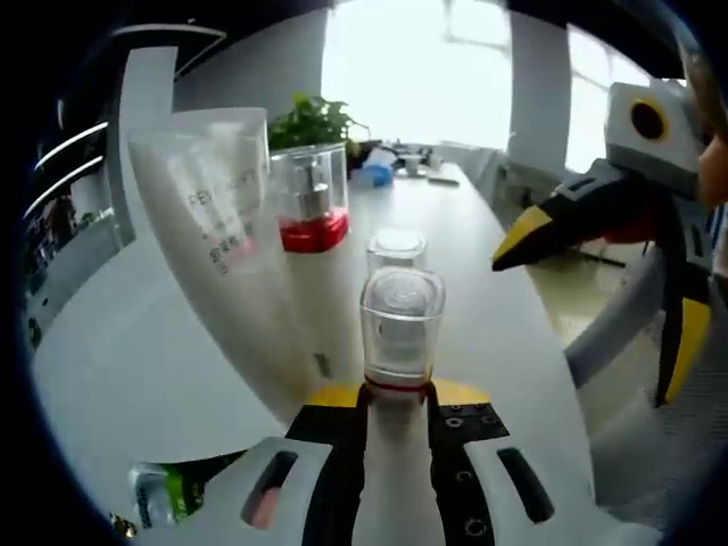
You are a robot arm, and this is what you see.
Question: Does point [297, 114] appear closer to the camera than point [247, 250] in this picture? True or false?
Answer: false

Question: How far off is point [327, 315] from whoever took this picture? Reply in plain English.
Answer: The camera is 0.13 meters from point [327, 315].

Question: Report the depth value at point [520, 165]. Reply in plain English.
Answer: Approximately 1.70 meters.

